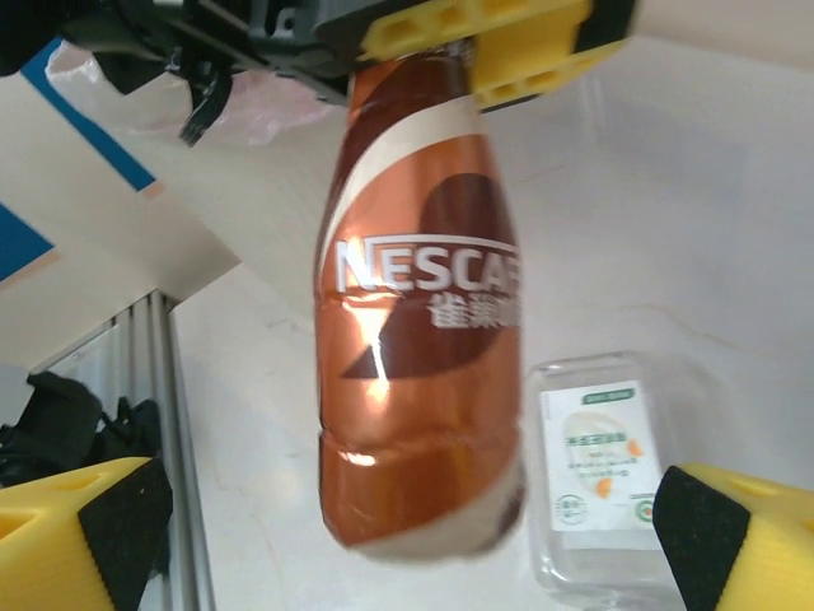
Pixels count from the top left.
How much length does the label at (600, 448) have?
8.3 centimeters

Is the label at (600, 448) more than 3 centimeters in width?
yep

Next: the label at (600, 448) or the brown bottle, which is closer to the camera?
the brown bottle

